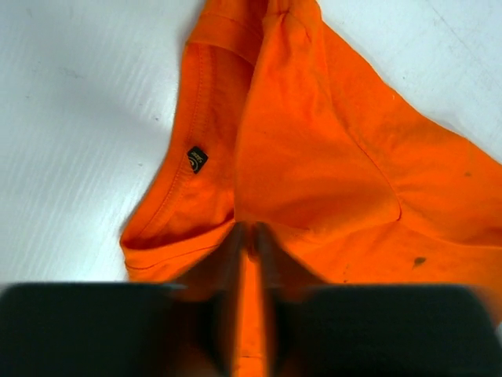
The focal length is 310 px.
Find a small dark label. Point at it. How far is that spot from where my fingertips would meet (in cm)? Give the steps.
Where the fingertips would meet: pixel (249, 228), depth ≈ 14.9 cm
Small dark label: pixel (197, 159), depth ≈ 21.3 cm
Forward = object depth - fingertip depth = 21.3 - 14.9 = 6.4 cm
Right of the fingertips ≈ -3.7 cm
Down from the fingertips ≈ -4.0 cm
Total distance = √(forward² + right² + down²) = √(6.4² + (-3.7)² + (-4.0)²) = 8.4 cm
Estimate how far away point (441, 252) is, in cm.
37.6
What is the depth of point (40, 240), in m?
0.202
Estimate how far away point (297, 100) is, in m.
0.207
